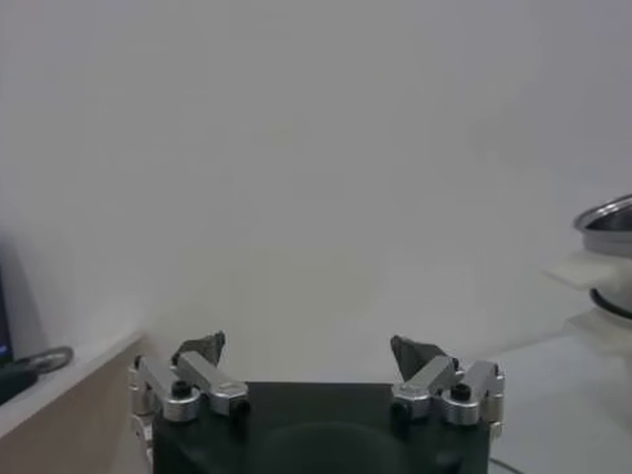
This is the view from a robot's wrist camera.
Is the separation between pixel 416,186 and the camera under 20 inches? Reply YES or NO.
NO
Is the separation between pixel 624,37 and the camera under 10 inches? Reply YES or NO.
NO
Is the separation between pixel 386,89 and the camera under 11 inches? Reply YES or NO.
NO
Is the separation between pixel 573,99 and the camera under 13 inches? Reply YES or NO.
NO
